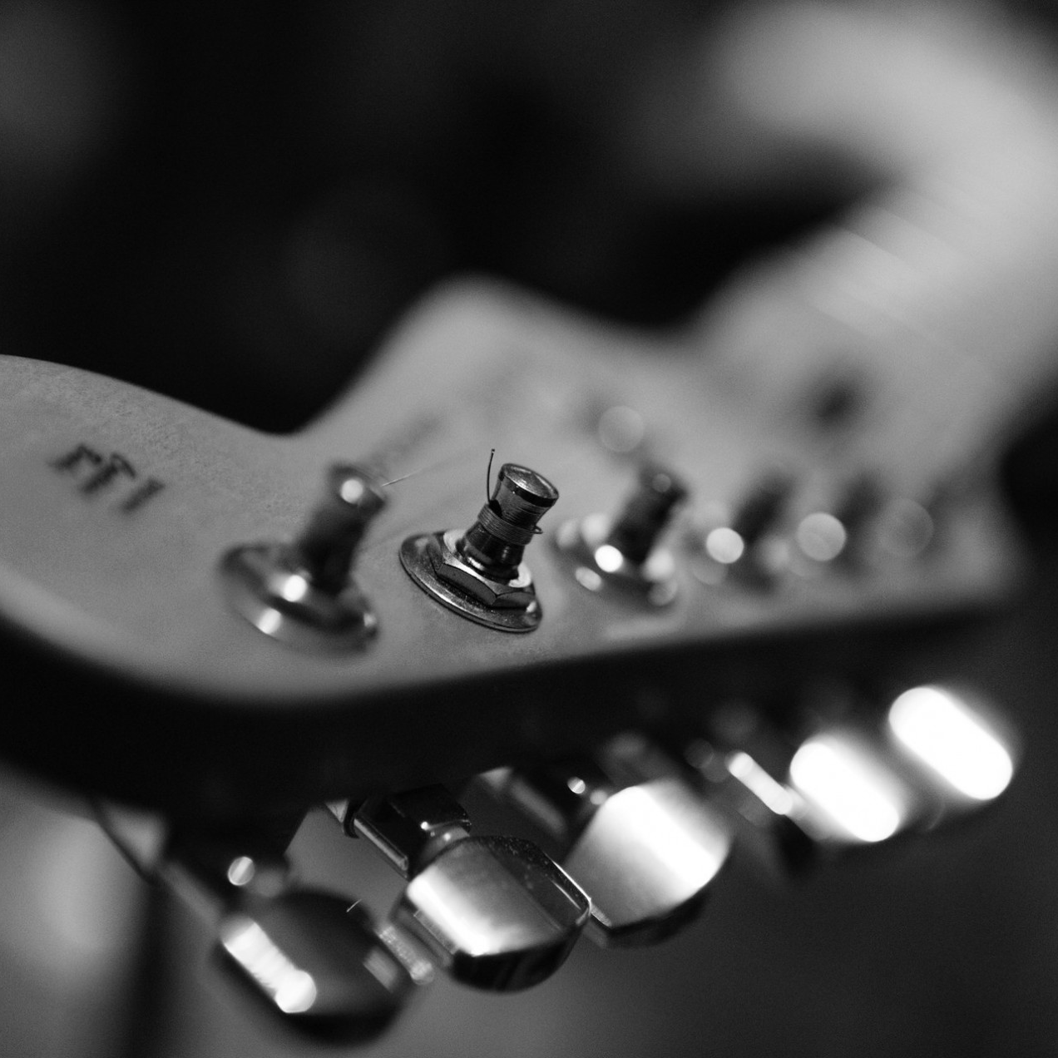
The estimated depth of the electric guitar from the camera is 16 cm.
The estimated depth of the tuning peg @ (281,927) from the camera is 14 cm.
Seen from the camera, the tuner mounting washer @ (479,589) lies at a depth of 16 cm.
